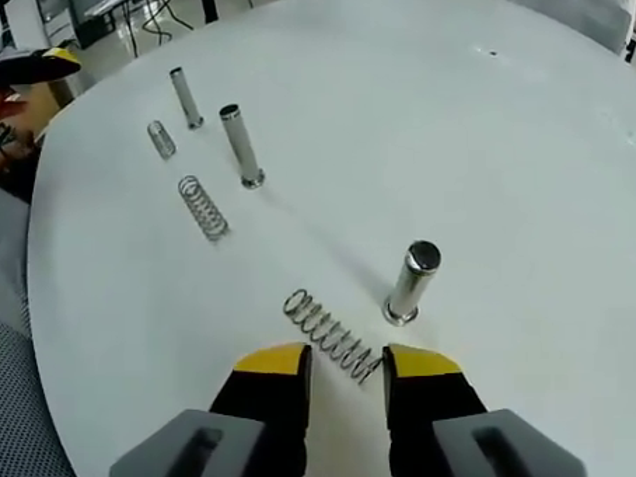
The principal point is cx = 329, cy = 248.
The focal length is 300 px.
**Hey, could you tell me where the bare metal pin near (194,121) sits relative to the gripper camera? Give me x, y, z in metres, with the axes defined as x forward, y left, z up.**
(0.244, 0.131, 0.099)

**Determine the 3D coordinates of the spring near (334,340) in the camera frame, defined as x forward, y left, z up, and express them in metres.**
(0.133, 0.000, -0.054)

